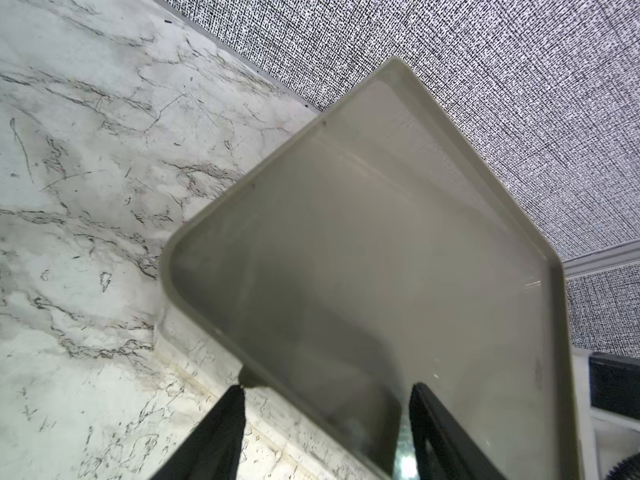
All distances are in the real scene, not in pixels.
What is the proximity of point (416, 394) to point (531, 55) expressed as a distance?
0.51m

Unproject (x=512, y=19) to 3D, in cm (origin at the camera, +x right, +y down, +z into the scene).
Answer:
(25.7, -27.6, 36.0)

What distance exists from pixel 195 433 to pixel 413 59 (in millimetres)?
493

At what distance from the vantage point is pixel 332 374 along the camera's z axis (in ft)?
0.30

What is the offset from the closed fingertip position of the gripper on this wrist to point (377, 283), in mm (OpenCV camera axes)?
(24, -34, 19)

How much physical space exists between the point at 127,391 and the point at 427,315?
0.769 ft

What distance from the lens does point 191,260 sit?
77mm

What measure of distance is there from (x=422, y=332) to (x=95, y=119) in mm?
340

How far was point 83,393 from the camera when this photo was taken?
0.649 feet

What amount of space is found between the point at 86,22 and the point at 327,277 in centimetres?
39.7

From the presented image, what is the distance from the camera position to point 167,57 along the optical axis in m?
0.33

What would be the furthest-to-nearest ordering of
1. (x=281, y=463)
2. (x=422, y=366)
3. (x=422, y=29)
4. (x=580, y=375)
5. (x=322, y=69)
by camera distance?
1. (x=322, y=69)
2. (x=422, y=29)
3. (x=281, y=463)
4. (x=580, y=375)
5. (x=422, y=366)

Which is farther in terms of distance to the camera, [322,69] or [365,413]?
[322,69]

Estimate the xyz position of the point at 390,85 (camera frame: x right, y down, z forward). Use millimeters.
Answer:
(43, -87, 163)

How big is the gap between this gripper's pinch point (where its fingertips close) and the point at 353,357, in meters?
0.02

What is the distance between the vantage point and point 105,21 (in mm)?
305

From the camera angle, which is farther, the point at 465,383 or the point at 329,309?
the point at 465,383

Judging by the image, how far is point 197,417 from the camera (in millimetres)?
228

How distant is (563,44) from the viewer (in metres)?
0.37

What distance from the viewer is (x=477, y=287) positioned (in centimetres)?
15.2

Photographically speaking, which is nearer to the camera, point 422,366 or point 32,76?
point 422,366

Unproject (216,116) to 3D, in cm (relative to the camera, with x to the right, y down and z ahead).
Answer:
(-13.2, -14.7, 34.0)

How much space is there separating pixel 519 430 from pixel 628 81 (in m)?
0.54

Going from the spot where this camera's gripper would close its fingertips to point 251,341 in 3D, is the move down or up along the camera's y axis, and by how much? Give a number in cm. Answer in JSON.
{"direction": "up", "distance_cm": 2.3}

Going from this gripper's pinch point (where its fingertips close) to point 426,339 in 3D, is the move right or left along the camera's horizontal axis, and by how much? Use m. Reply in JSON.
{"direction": "right", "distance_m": 0.047}

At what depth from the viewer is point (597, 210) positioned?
58.3cm

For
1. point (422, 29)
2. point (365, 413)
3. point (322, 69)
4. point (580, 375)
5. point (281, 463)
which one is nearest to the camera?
point (365, 413)
